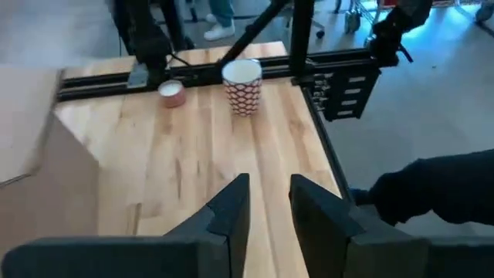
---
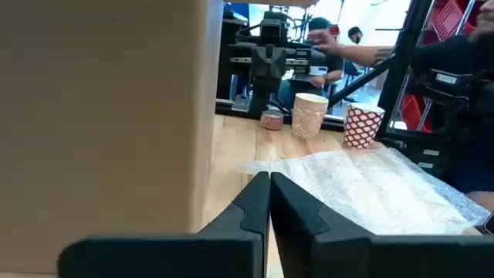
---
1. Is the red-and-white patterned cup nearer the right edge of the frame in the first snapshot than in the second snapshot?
no
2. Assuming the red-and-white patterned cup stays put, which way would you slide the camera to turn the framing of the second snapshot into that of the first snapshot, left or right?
right
